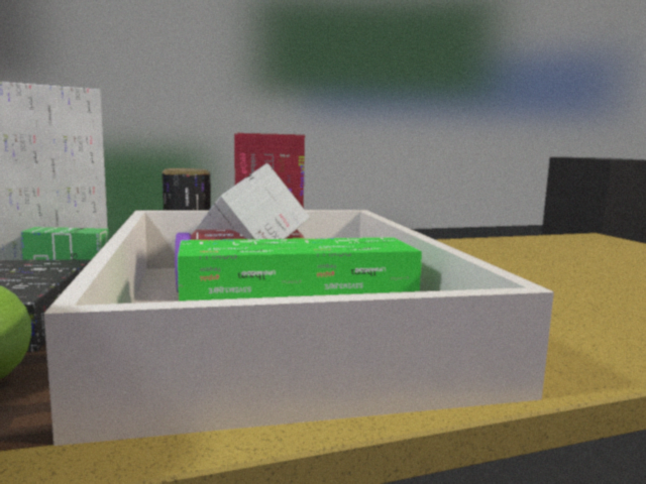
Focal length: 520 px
Determine whether the box at (256, 208) is positioned at a distance of less than 13 in from the camera. Answer: No
How far off is the spot at pixel (292, 359) from whoever took this picture? Roughly is fine. Answer: Approximately 12 in
Which of the spot at pixel (40, 265) and the spot at pixel (298, 285) is at the front, depth-wise? Answer: The spot at pixel (298, 285)
More than 10 in between the camera and the spot at pixel (133, 297)? Answer: Yes
How far back from the lens is the spot at pixel (10, 387)? Roughly is fine. Answer: Approximately 14 in
